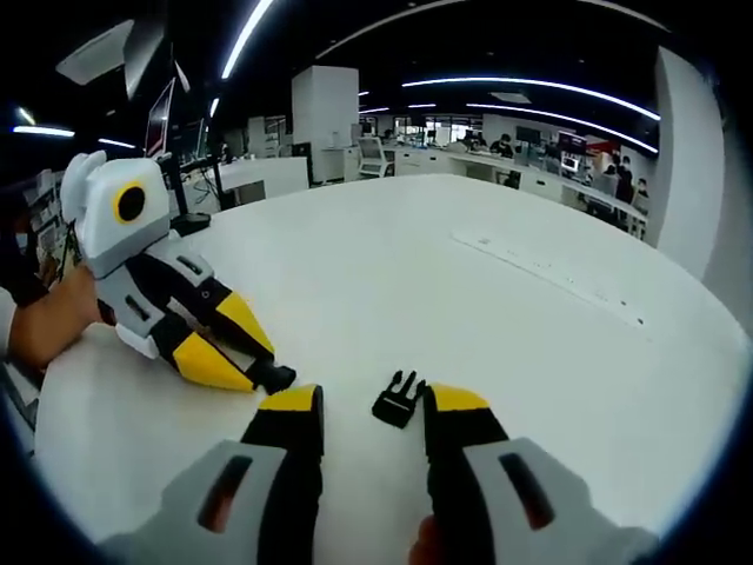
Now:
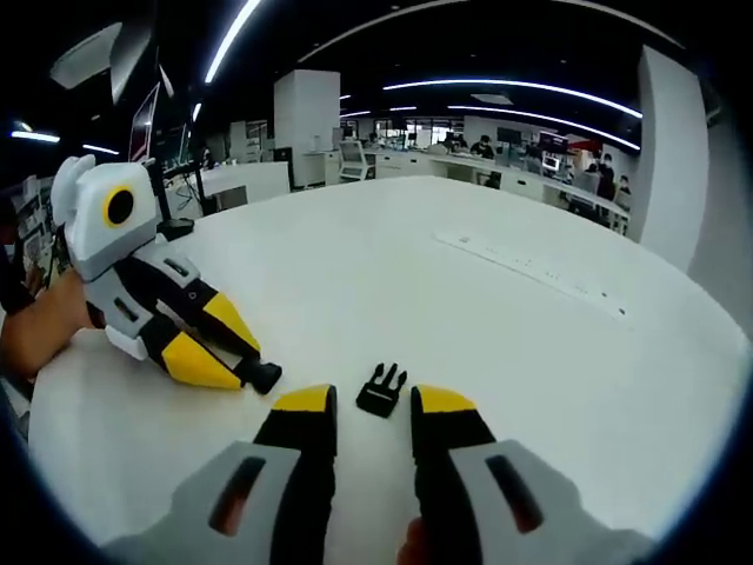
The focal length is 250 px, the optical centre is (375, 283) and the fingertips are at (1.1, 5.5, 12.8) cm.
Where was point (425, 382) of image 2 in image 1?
[440, 381]
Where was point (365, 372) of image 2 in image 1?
[382, 379]
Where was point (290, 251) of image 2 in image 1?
[309, 248]
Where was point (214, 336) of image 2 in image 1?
[227, 336]
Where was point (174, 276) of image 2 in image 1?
[188, 273]
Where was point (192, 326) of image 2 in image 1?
[205, 326]
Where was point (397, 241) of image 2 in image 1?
[418, 241]
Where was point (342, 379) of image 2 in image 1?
[359, 385]
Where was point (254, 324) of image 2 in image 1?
[269, 324]
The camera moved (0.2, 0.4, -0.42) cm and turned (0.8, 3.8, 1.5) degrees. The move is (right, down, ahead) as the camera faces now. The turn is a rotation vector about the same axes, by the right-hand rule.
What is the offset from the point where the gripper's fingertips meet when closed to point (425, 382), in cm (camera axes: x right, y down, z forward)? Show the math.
Match in image 1: (440, 381)
Lens distortion: small
Without the rotation = (440, 381) rotated by (-0.8, -3.8, -1.5) degrees = (425, 382)
Parallax in x = 425 − 425 = 0 px, too small to triangulate
Depth ≈ 13.3 cm
Right of the camera ≈ 2.8 cm
Down from the camera ≈ 5.7 cm
Offset = (right, down, depth) − fingertips = (2.8, 5.7, 13.3) − (1.1, 5.5, 12.8) = (1.7, 0.2, 0.5) cm
Between the fingers? maybe
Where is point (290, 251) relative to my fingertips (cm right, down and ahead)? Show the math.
Match in image 1: (309, 248)
Lens distortion: small
Without the rotation = (309, 248) rotated by (-0.8, -3.8, -1.5) degrees = (290, 253)
Parallax in y = 253 − 251 = 2 px, too small to triangulate
Depth ≈ 28.3 cm
Right of the camera ≈ -10.1 cm
Down from the camera ≈ -3.8 cm
Offset = (right, down, depth) − fingertips = (-10.1, -3.8, 28.3) − (1.1, 5.5, 12.8) = (-11.2, -9.3, 15.5) cm
Between the fingers? no
